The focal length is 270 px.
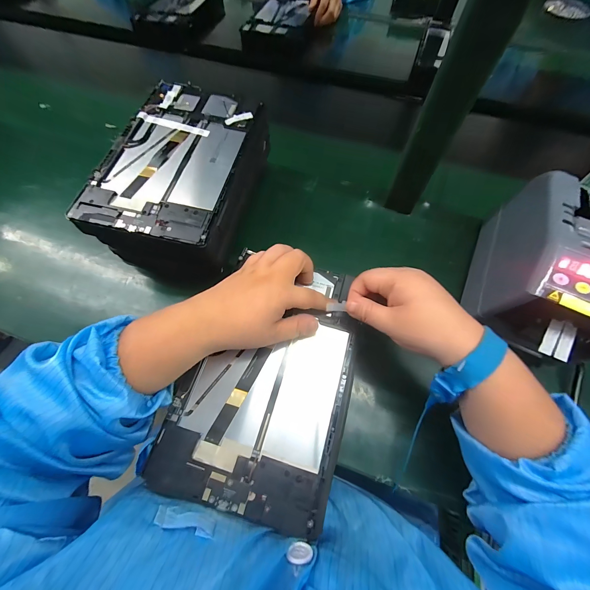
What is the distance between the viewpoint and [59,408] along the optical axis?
0.182m

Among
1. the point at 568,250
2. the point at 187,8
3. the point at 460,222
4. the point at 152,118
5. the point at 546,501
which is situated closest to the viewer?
the point at 546,501

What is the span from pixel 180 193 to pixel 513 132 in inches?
49.45

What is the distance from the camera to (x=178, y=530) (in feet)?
0.583

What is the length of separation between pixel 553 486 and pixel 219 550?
0.716ft

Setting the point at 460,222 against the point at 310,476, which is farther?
the point at 460,222

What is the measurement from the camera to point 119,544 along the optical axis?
15.6 cm

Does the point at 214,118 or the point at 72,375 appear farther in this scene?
the point at 214,118

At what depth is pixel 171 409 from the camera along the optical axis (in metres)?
0.240

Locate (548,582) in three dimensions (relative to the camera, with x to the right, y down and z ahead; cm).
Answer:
(15.7, 17.8, 16.6)

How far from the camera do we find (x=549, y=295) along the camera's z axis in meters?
0.219

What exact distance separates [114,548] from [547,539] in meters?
0.265

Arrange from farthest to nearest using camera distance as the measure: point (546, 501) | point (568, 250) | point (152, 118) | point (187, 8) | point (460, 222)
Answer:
1. point (187, 8)
2. point (460, 222)
3. point (152, 118)
4. point (568, 250)
5. point (546, 501)

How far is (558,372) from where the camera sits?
314mm

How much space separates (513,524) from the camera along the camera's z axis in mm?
181

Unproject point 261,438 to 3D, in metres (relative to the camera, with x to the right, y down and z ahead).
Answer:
(-0.030, 0.126, 0.235)

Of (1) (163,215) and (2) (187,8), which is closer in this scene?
(1) (163,215)

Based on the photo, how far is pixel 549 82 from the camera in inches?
34.25

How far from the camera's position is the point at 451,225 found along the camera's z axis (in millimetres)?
397

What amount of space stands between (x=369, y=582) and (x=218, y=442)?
14.5 cm

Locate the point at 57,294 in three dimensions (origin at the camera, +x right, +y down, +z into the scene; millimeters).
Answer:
(-312, -1, 352)

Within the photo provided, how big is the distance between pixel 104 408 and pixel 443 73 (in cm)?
41.3
